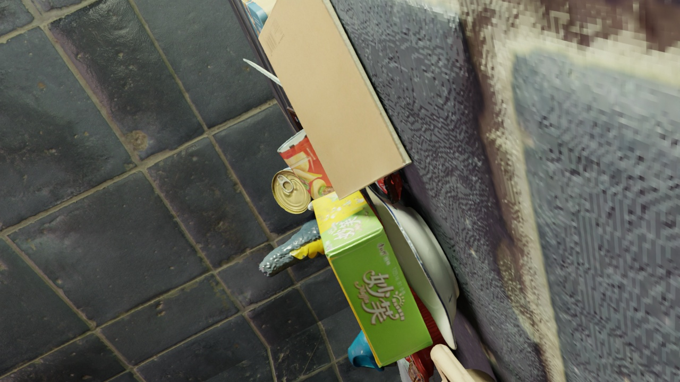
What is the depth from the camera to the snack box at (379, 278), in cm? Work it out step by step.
Edge pixels: (330, 193), (407, 356)
True span parallel to the image plane ≈ 22.8 cm
Span in the image = √((407 − 330)² + (356 − 193)²) = 180 px
Focal length ≈ 490 px
Distance = focal length × true span / span in the image = 490 × 22.8 / 180 = 62.1 cm
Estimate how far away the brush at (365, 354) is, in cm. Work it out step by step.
Edge pixels: (359, 331), (383, 370)
True span parallel to the image plane ≈ 7.3 cm
Span in the image = √((383 − 359)² + (370 − 331)²) = 46 px
Distance = focal length × true span / span in the image = 490 × 7.3 / 46 = 77.8 cm
